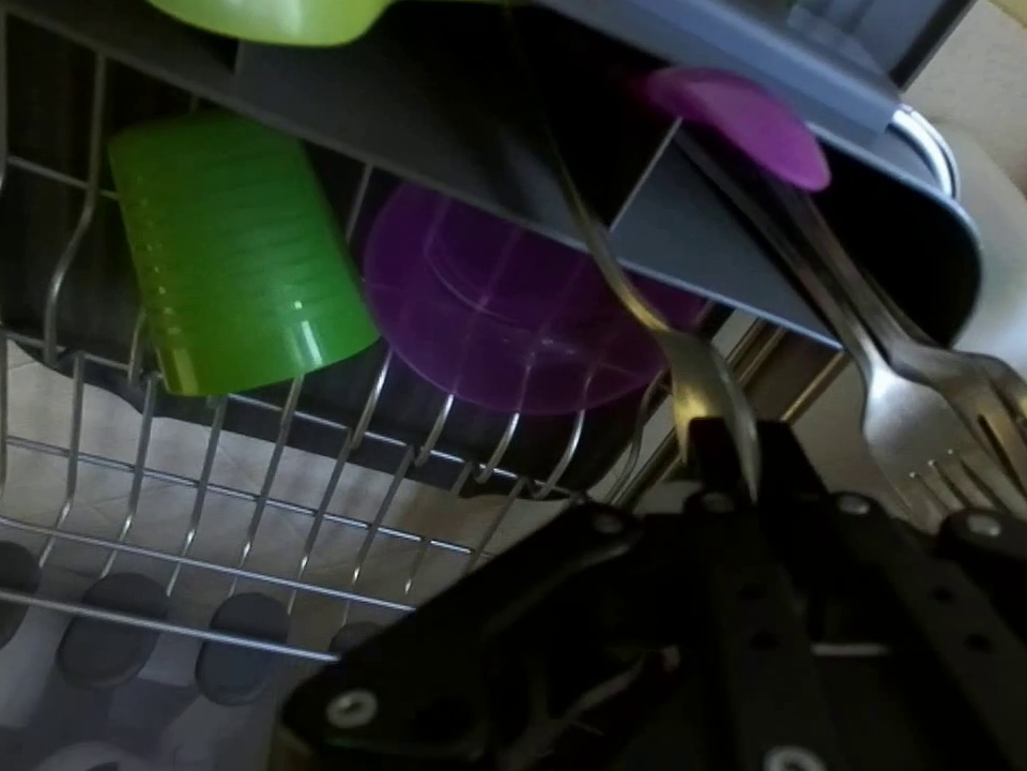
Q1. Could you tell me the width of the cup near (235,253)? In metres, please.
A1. I'd estimate 0.066 m.

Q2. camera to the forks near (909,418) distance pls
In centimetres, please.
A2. Close to 22.6 cm.

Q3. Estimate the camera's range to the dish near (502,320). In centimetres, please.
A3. Approximately 34.5 cm.

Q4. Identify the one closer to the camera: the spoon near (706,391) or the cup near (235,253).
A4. Going with the spoon.

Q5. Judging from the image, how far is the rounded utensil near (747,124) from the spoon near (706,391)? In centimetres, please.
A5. Roughly 5.5 cm.

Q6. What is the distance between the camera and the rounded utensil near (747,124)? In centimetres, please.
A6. Around 14.4 cm.

